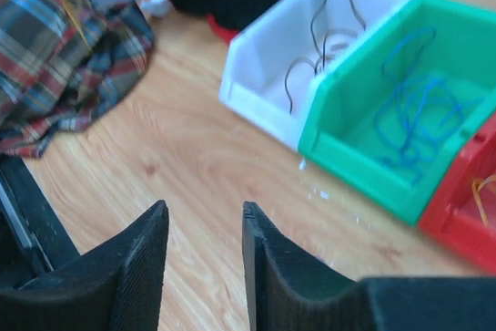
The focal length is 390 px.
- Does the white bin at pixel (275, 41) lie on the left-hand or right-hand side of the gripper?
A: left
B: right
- B: right
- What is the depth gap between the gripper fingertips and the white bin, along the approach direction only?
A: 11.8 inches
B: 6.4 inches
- A: 11.8 inches
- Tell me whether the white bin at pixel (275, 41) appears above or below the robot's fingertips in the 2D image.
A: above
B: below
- A: above
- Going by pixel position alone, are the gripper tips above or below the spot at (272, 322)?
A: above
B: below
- A: above
